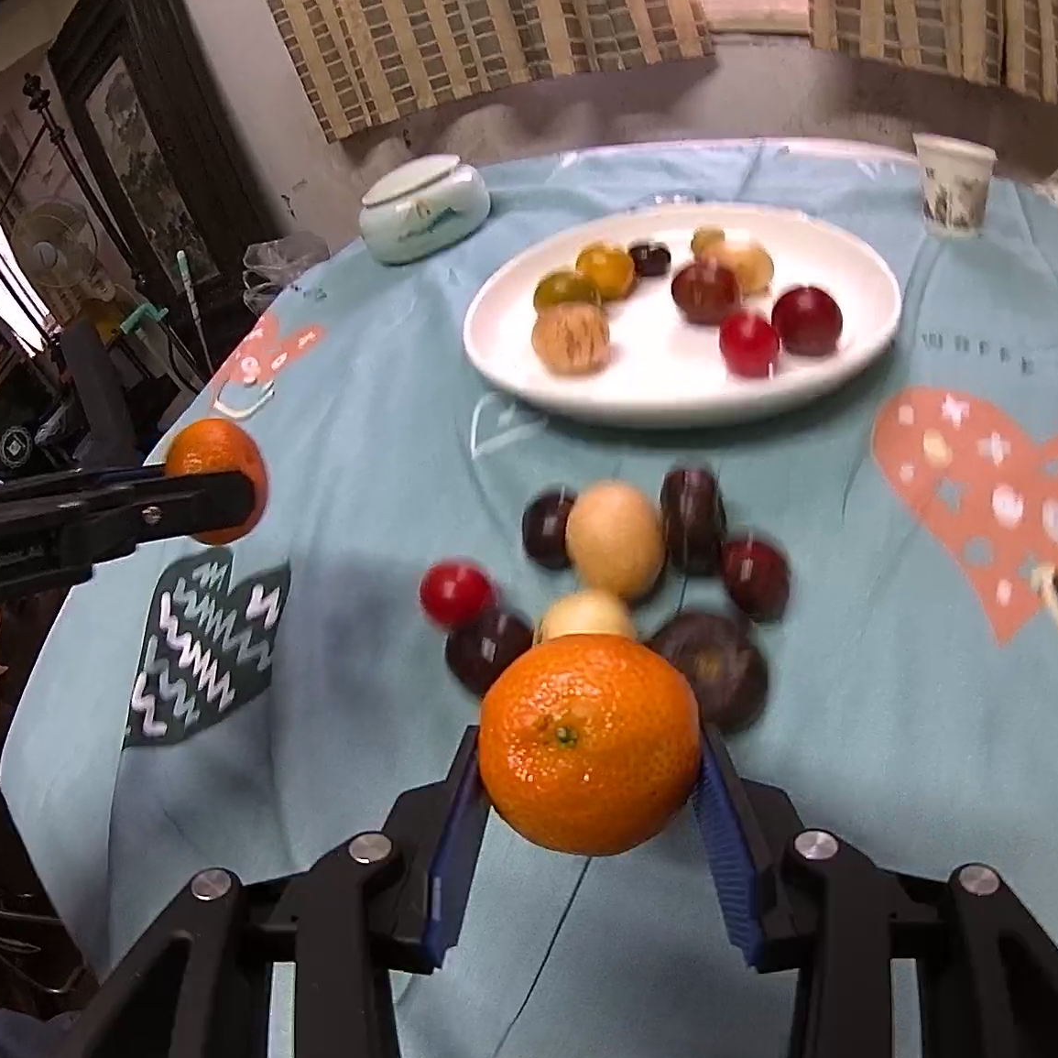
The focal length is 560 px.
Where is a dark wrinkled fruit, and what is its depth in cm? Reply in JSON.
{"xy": [706, 646], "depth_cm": 18.4}
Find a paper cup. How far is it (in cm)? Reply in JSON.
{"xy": [946, 212], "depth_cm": 30.5}
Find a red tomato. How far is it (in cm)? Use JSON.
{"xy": [747, 340], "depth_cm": 24.1}
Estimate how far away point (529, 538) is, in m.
0.227
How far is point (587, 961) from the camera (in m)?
0.155
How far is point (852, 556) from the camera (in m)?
0.207
